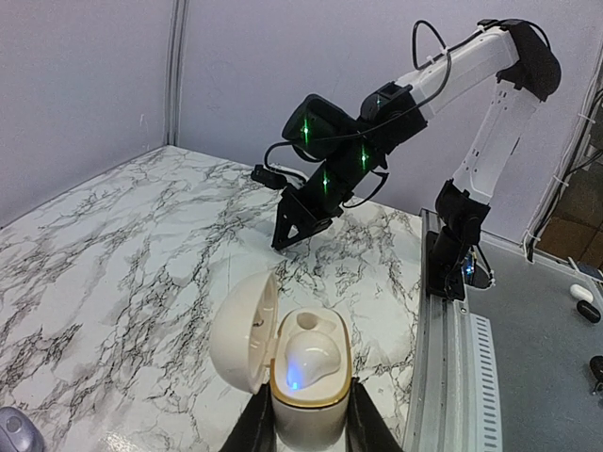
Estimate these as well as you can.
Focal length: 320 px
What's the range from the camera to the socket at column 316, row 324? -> 3.7 inches.
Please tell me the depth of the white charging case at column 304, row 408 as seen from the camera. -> 2.8 inches.
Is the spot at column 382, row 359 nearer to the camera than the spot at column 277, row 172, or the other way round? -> The spot at column 382, row 359.
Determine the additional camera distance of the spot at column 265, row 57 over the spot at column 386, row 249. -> 5.0 inches.
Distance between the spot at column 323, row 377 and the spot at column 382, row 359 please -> 12.2 inches.
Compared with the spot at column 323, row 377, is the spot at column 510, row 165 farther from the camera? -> Yes.
